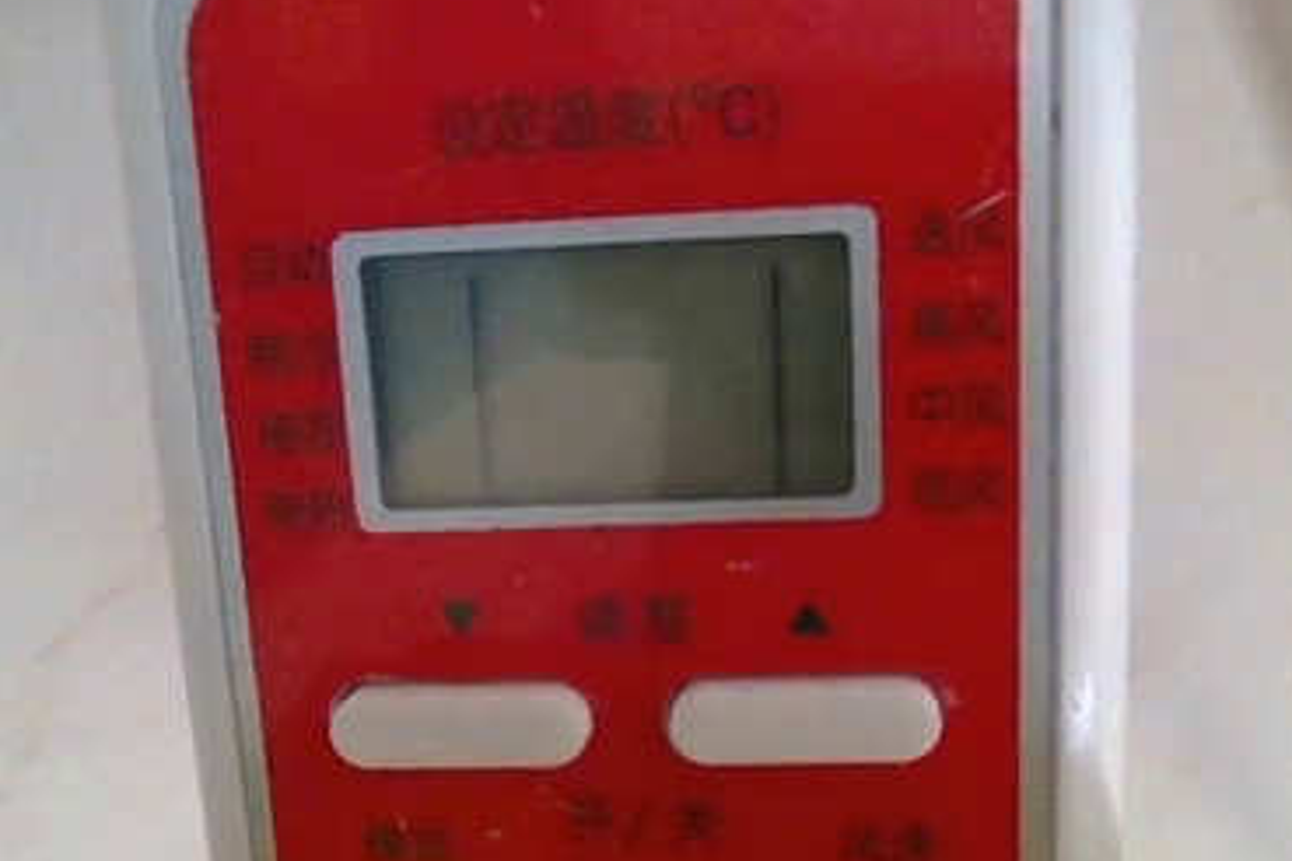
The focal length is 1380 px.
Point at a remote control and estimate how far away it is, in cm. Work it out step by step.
Pixel: (635, 589)
Opposite edges: (180, 588), (1125, 588)
Apparent size = 1125 - 180 = 945 px
Physical size ~ 5.3 cm
Depth = focal length * physical size / apparent size = 1380 * 5.3 / 945 = 7.7 cm
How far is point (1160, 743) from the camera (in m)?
0.445
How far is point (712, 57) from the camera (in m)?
0.069
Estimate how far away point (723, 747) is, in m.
0.076
